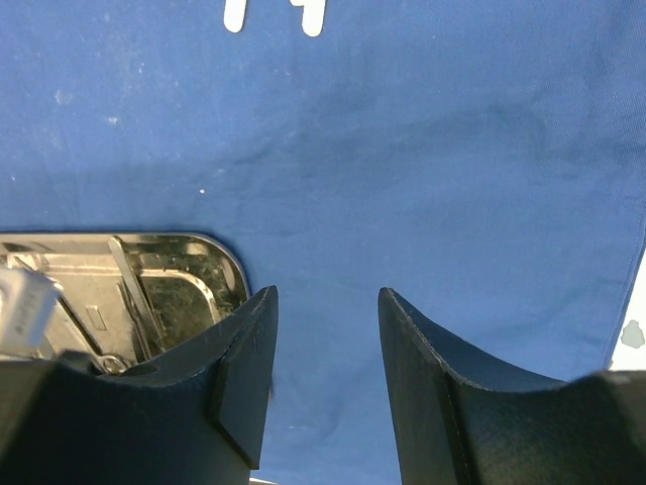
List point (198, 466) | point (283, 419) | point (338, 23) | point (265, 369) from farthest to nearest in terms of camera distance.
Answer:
1. point (283, 419)
2. point (338, 23)
3. point (265, 369)
4. point (198, 466)

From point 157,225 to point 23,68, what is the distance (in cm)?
12.5

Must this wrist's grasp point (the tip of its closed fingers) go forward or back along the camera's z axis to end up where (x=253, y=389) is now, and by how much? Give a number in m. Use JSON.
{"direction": "back", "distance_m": 0.046}

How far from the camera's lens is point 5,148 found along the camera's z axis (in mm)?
274

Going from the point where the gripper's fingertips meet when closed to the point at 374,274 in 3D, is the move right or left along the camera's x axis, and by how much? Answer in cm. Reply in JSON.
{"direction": "right", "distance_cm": 2.9}

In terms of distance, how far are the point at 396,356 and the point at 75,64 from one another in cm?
25.7

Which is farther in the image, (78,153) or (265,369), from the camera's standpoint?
(78,153)

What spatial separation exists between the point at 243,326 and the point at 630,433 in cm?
8.4

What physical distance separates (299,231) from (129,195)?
121mm

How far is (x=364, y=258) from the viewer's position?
246 mm

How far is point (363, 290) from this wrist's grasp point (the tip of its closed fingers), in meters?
0.109

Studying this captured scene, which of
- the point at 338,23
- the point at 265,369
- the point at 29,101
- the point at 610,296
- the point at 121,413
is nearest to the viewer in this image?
the point at 121,413

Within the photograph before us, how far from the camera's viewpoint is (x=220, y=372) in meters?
0.074

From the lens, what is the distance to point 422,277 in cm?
24.2

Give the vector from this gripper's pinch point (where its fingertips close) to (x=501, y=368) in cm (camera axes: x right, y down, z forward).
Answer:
(3.3, 0.4, -7.6)

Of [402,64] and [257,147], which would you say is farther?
[257,147]

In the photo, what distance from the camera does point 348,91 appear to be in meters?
0.207

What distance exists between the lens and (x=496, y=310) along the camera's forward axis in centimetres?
24.0

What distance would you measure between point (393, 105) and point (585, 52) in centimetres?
8.8

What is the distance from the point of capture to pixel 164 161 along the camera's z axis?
0.250 meters

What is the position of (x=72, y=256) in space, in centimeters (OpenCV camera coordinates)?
(-20.1, 0.6, 30.6)

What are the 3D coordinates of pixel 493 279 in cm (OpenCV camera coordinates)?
(9.5, 1.8, 23.2)

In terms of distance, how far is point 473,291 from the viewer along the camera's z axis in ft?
0.780

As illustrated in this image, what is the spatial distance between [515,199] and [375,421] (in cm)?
19.7

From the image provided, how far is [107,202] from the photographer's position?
0.900 ft

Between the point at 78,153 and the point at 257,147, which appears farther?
the point at 78,153

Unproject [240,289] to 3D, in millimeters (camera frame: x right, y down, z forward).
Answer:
(-63, 28, 276)
